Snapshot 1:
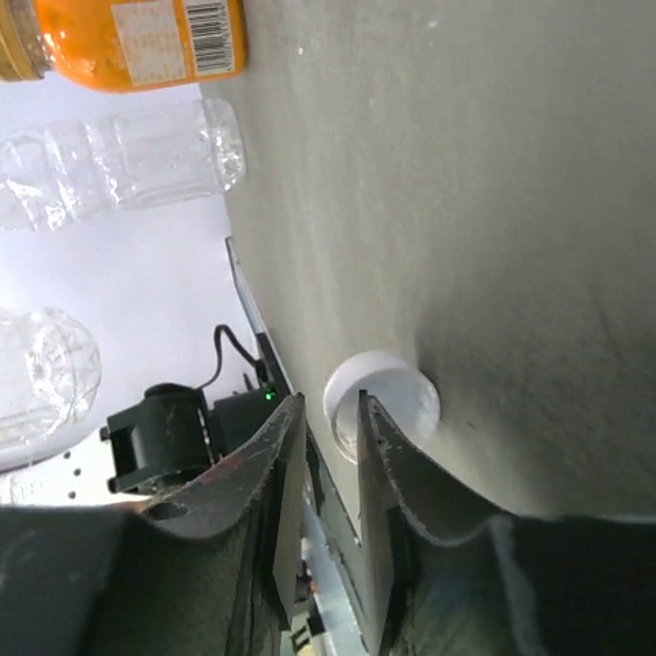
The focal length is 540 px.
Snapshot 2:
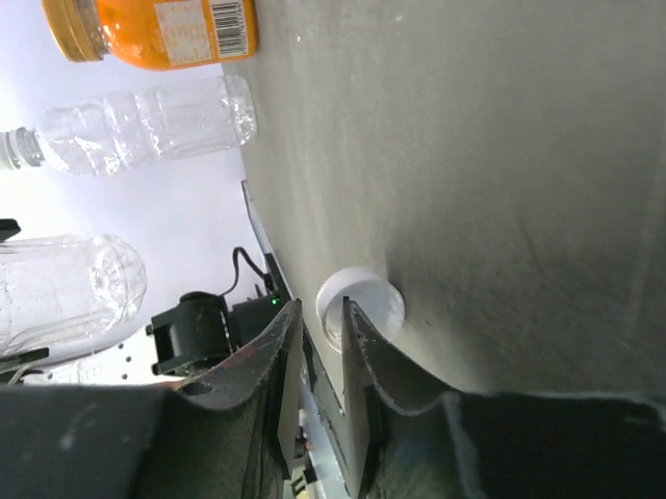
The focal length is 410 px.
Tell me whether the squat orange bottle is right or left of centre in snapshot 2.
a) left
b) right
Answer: a
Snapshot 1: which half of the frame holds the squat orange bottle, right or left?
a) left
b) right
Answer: a
